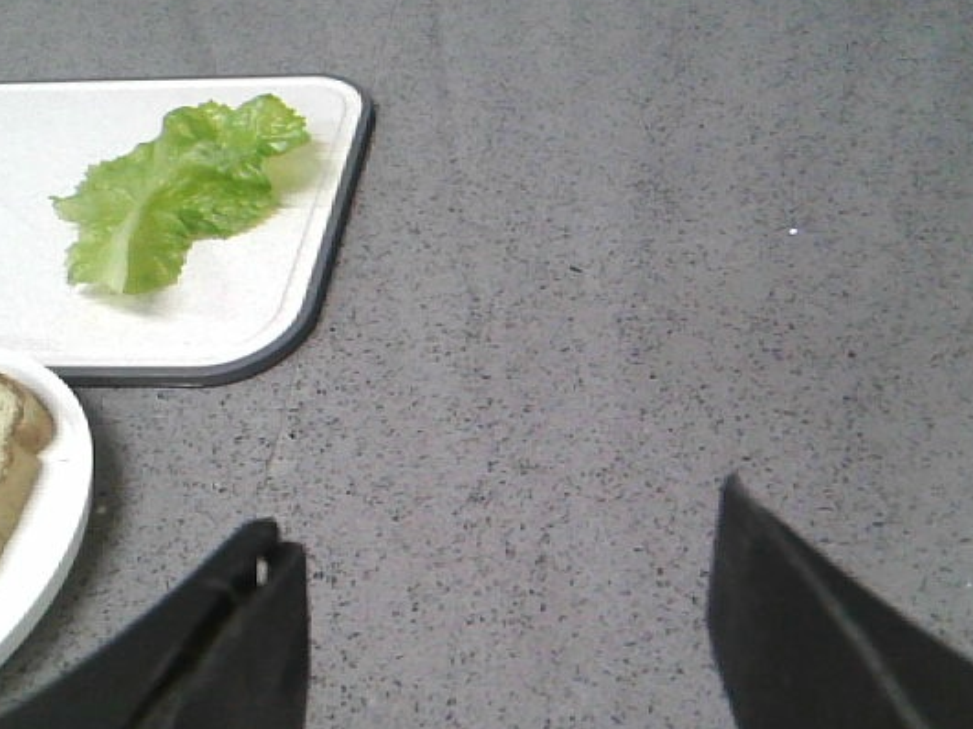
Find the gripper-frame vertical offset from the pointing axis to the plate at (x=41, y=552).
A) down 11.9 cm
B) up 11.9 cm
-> A
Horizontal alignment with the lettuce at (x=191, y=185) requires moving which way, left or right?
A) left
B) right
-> A
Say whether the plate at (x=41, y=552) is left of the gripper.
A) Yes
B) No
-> A
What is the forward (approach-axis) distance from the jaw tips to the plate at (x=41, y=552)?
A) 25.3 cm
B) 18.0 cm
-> B
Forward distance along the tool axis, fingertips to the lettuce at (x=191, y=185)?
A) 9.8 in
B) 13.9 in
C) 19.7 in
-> B
